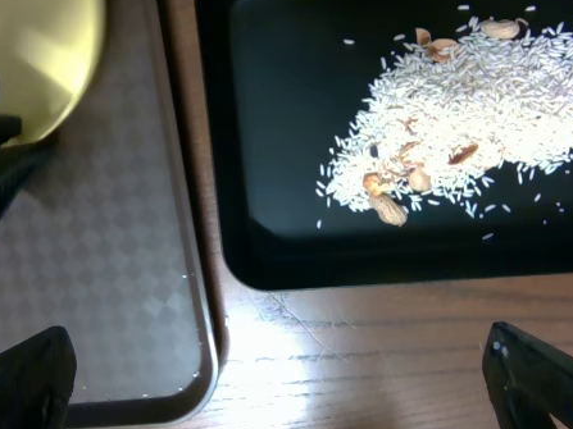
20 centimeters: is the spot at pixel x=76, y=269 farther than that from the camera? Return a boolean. True
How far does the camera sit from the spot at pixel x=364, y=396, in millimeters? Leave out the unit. 286
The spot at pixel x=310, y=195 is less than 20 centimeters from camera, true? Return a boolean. False
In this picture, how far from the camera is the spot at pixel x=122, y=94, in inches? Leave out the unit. 10.4
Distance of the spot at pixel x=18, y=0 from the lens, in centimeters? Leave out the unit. 26.1
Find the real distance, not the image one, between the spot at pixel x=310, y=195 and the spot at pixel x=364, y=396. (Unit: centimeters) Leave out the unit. 14.3
